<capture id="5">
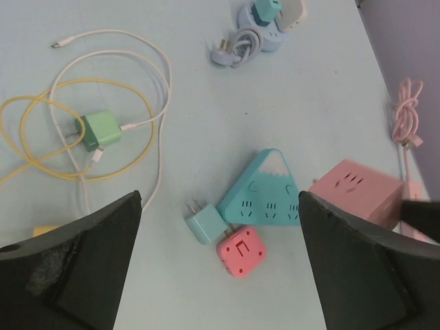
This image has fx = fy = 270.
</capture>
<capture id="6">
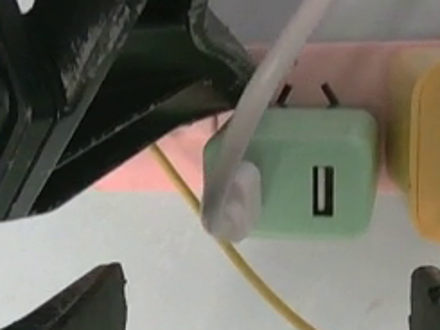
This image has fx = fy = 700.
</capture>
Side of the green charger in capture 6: right.
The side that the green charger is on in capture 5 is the left.
